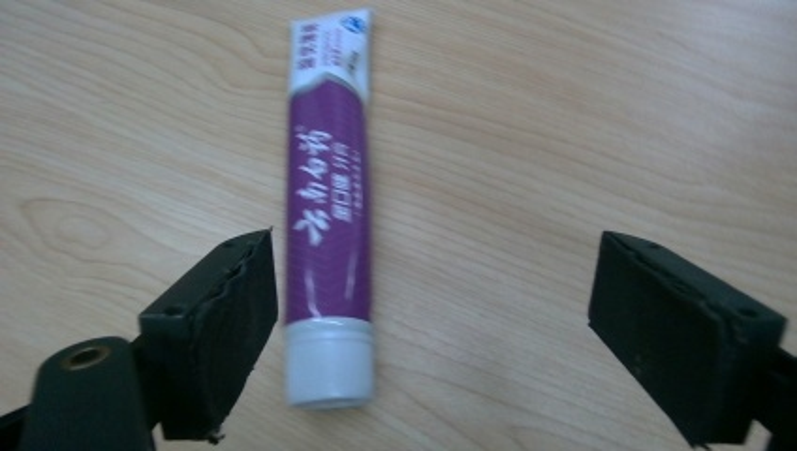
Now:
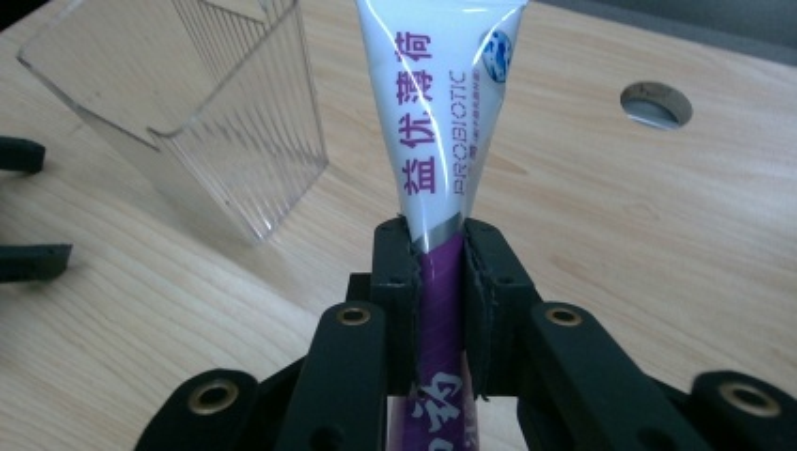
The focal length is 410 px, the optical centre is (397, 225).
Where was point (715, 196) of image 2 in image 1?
out of view
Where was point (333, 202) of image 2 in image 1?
out of view
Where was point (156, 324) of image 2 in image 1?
[52, 37]
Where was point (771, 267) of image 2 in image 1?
out of view
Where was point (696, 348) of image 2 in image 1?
[591, 33]
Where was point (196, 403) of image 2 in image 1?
on the gripper
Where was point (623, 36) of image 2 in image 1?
out of view
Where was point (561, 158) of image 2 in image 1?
out of view
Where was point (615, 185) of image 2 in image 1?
out of view
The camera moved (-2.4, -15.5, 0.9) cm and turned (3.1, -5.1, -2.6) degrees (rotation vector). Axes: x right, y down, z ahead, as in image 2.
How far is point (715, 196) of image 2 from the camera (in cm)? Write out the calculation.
Match in image 1: out of view, so can't triangulate
Depth ≈ 25.9 cm
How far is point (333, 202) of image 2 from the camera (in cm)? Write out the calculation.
Match in image 1: out of view, so can't triangulate
Depth ≈ 27.0 cm
